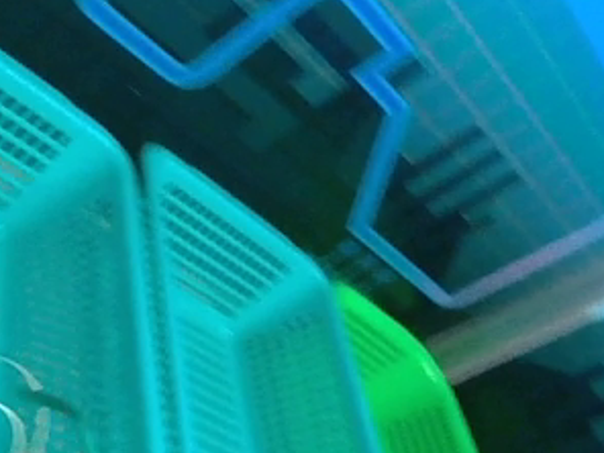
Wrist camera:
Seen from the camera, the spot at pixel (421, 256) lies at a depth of 0.870 m.
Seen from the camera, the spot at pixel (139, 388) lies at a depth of 0.441 m.
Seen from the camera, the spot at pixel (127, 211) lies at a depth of 0.528 m.
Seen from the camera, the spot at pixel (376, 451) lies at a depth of 0.667 m.
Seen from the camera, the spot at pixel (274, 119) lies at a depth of 0.668 m.
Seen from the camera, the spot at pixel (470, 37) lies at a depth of 0.658 m.
